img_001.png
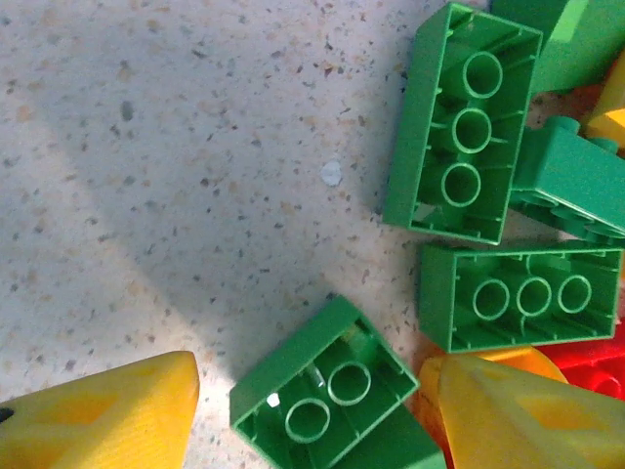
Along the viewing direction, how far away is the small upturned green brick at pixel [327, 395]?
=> The depth is 117 mm.
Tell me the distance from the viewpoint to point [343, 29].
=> That's 120 mm.
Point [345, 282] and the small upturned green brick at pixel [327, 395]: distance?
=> Close to 36 mm.
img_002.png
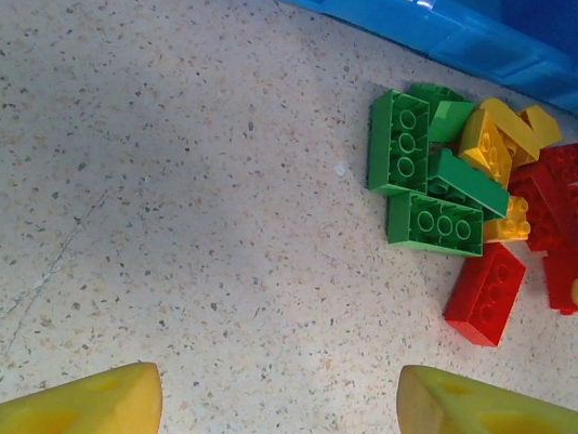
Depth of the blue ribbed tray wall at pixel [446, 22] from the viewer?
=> Roughly 257 mm.
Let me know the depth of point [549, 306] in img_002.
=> Around 337 mm.
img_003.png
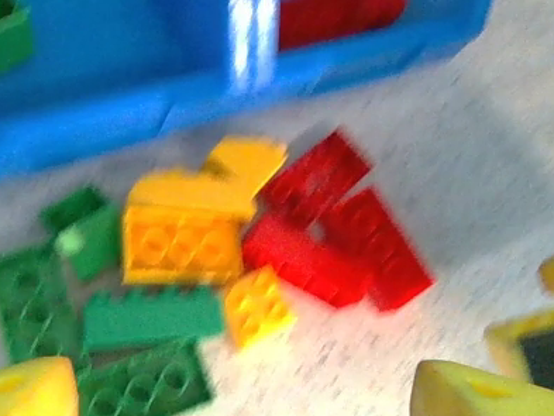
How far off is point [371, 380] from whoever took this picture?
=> I'd estimate 301 mm.
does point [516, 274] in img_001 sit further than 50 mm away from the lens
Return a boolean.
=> true
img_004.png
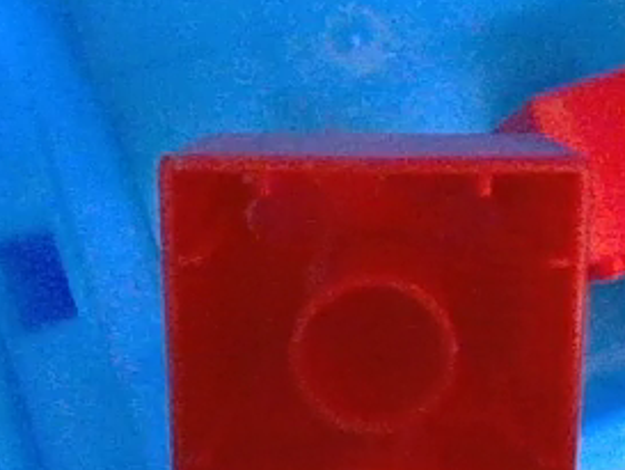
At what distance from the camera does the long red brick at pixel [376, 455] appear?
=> 66 mm.
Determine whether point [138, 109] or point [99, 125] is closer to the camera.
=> Going with point [99, 125].
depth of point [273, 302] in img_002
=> Somewhere near 236 mm.
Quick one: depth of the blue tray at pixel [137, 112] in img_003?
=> Roughly 247 mm.
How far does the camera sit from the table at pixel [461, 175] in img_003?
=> About 359 mm from the camera.
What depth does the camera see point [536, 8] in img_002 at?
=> Close to 336 mm.
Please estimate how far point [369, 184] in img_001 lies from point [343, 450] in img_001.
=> Approximately 82 mm.
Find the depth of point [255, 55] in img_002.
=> Its depth is about 257 mm.
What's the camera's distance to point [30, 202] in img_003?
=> It's about 273 mm away.
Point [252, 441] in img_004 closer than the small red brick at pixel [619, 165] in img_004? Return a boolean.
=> true
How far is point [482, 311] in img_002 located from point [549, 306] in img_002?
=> 101 mm
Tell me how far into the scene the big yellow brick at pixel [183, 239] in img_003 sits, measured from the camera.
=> Depth: 270 mm.
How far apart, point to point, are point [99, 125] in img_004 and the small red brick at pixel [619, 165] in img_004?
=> It comes to 111 mm.
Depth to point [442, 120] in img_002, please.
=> It's about 284 mm away.
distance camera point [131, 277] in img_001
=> Approximately 115 mm.
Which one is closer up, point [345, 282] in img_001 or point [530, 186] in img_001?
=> point [530, 186] in img_001
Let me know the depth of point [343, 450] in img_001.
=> Approximately 110 mm.
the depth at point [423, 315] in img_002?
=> Estimated at 281 mm.
